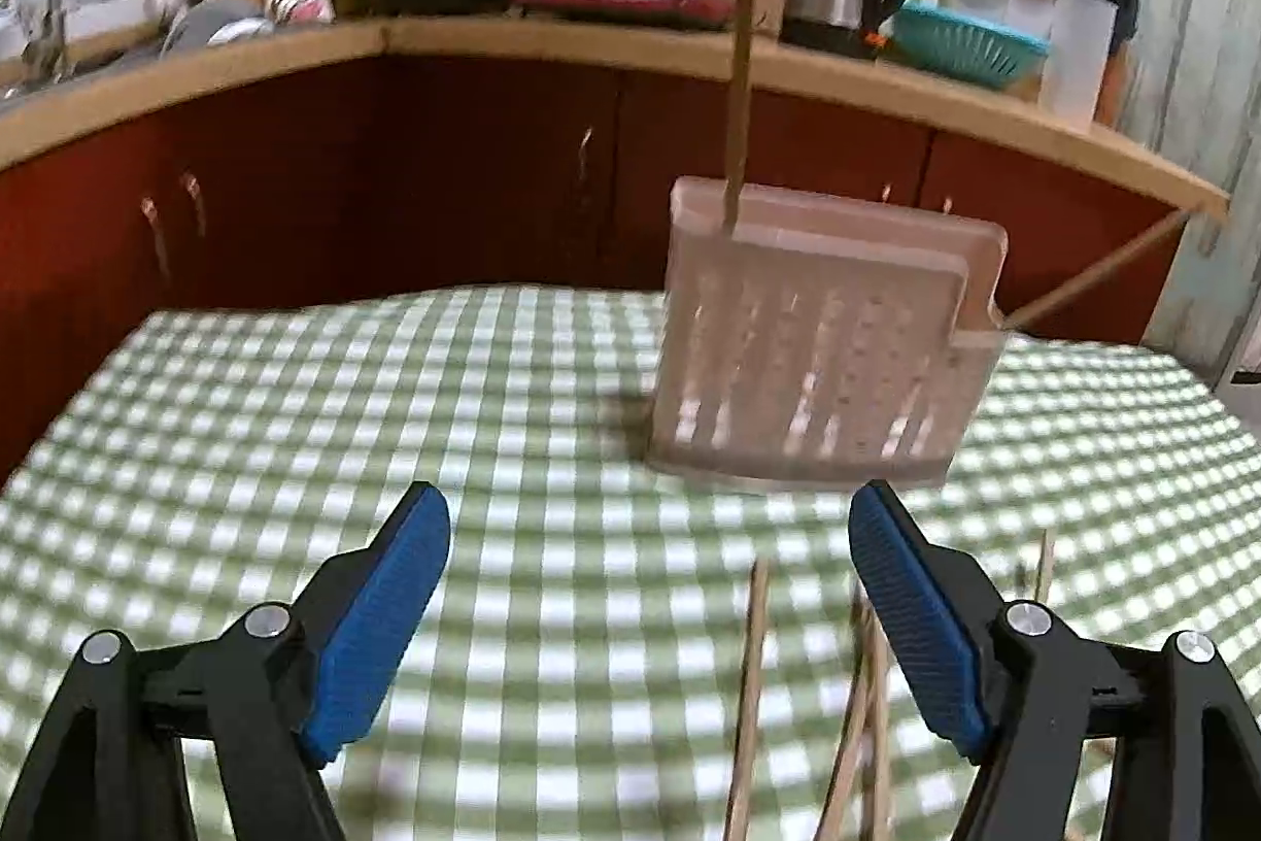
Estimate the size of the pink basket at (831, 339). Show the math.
True size ≈ 15.2 cm
Edge pixels: (817, 482), (845, 200)
Apparent size = √((845 − 817)² + (482 − 200)²) = 283 px
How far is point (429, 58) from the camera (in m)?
0.76
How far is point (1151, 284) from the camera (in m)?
0.62
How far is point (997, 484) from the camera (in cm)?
35.2
